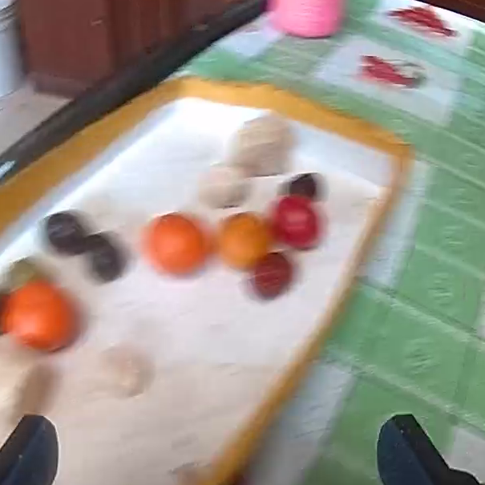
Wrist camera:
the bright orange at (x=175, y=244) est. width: 3.5 cm
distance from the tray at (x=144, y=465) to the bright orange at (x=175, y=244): 11.2 cm
